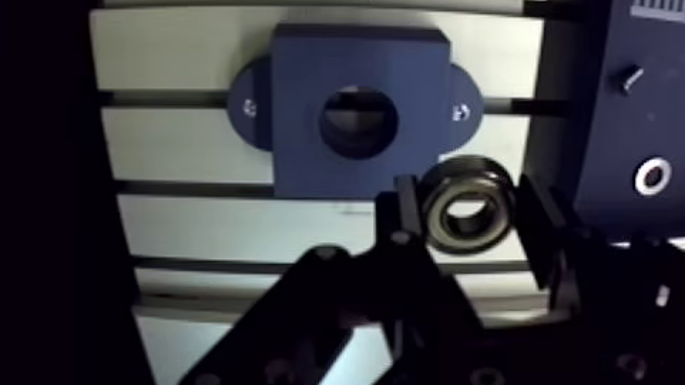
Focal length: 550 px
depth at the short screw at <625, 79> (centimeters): 25
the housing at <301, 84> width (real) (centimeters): 8
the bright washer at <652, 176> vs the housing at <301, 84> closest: housing
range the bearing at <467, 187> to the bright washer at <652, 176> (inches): 7
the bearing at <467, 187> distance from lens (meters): 0.17
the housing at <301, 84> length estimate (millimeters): 118
